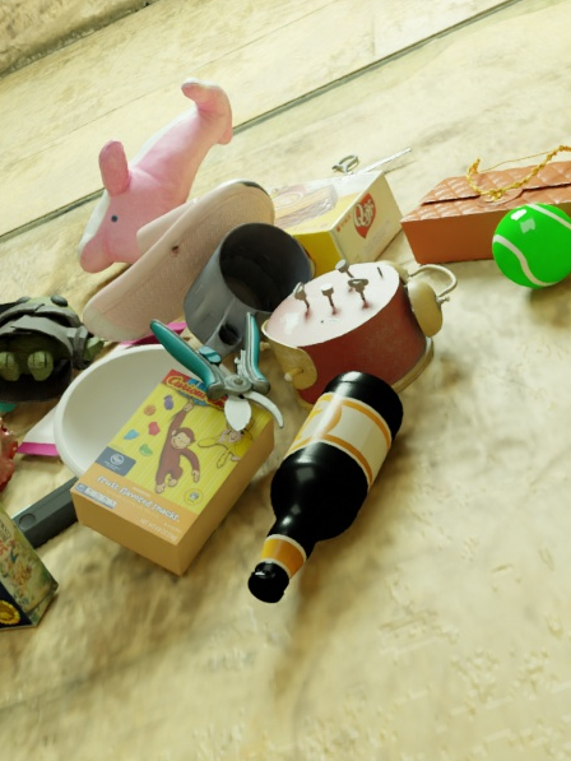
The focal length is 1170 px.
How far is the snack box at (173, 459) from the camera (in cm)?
83.6
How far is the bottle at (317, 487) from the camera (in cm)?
76.0
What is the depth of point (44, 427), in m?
1.09
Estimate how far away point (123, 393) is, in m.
0.90
